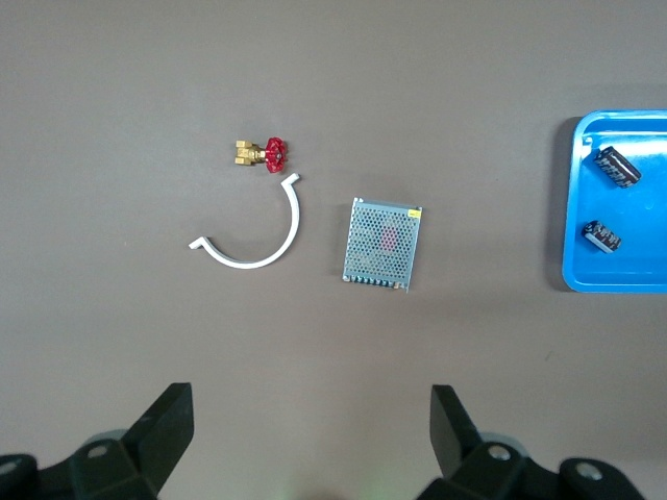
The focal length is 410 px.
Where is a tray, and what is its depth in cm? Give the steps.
Pixel: (633, 210)
Edges: (614, 110), (614, 292)
Size in pixels = 292 - 110 = 182 px
Physical size ≈ 26.4 cm
Depth = focal length × physical size / size in pixels = 410 × 26.4 / 182 = 59.5 cm
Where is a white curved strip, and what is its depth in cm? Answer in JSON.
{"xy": [202, 242], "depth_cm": 61.7}
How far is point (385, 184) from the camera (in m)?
0.62
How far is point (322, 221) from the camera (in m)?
0.63
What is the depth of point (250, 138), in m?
0.61
